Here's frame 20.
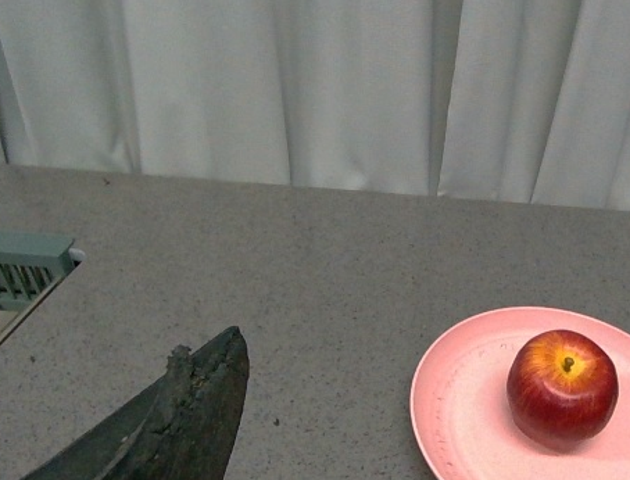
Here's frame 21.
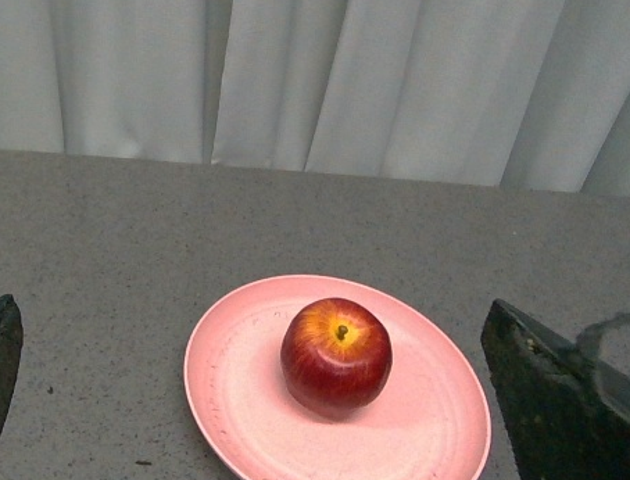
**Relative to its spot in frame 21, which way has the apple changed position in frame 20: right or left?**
right

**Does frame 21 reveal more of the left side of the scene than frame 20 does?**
no

